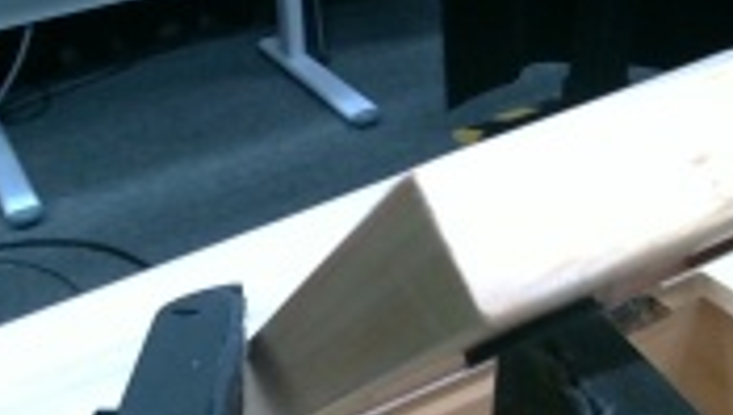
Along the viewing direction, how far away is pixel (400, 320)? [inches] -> 3.1 inches
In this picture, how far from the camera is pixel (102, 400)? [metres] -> 0.408 metres
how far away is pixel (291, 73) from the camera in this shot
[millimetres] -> 2329 millimetres
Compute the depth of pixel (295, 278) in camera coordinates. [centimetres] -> 48.9 centimetres
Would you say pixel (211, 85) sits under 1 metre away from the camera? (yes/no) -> no
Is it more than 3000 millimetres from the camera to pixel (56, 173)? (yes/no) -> no
